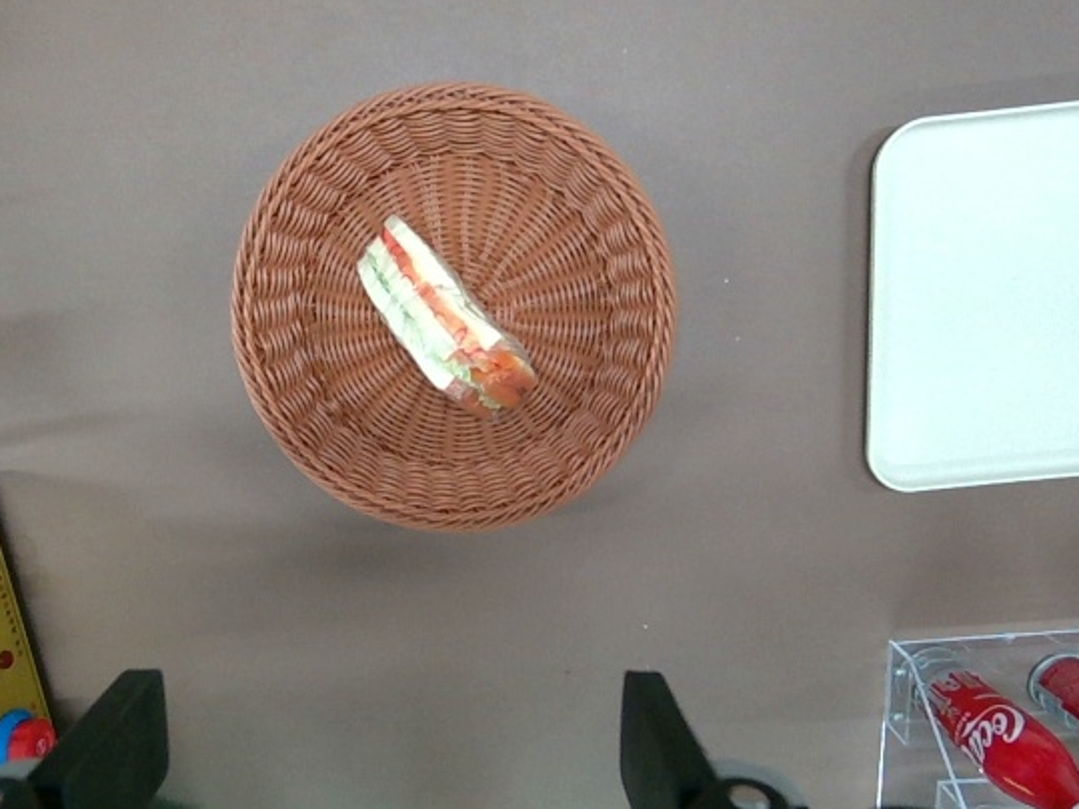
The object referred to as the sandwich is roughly 144 millimetres long.
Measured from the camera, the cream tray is 550 millimetres away.
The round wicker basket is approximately 292 millimetres in width.
